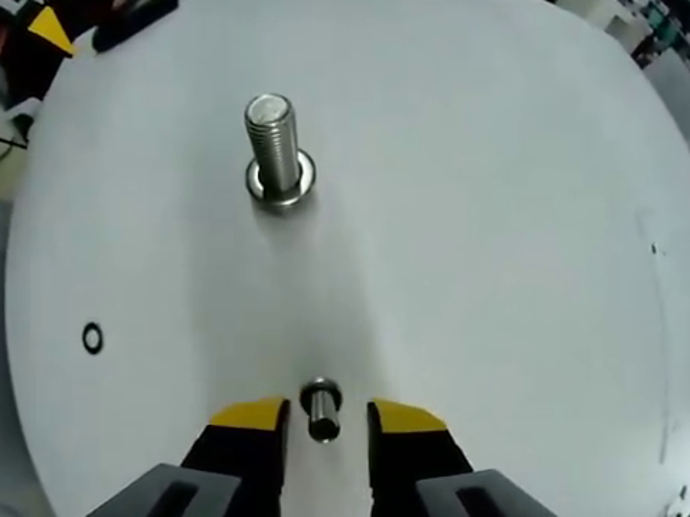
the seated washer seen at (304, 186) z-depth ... 15cm.
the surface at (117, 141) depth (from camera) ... 17cm.
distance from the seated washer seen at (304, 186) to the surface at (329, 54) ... 14cm.
